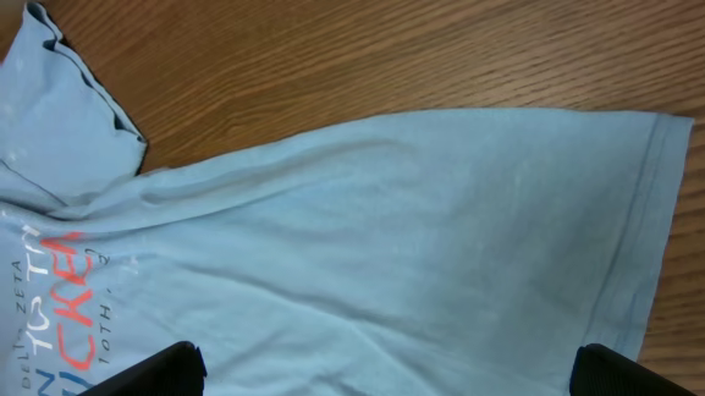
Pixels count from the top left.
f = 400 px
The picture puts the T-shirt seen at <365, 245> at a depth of 0.273 meters.
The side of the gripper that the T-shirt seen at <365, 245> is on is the left.
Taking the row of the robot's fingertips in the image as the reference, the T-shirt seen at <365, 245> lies above it.
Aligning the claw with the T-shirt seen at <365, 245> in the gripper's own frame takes 0.016 meters to the left and 0.059 meters down.
